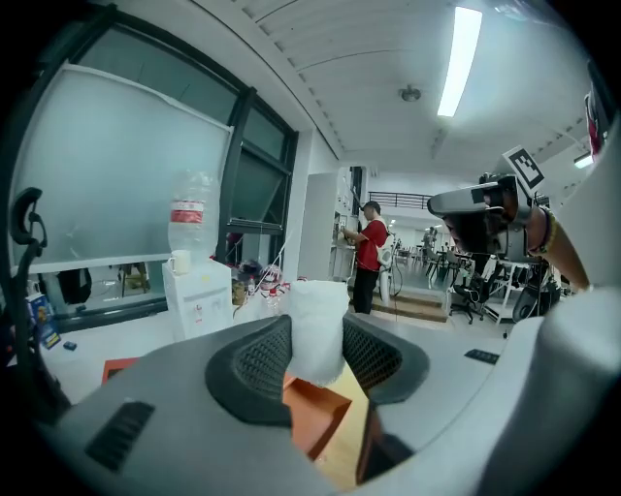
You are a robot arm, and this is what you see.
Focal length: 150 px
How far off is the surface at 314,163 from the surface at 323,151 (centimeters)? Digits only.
45.2
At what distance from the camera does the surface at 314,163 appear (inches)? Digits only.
76.8
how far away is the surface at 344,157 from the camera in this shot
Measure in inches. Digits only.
108.9
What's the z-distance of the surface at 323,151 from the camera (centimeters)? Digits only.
217.1
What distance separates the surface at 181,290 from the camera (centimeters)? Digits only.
49.0
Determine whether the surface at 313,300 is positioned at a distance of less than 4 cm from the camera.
no
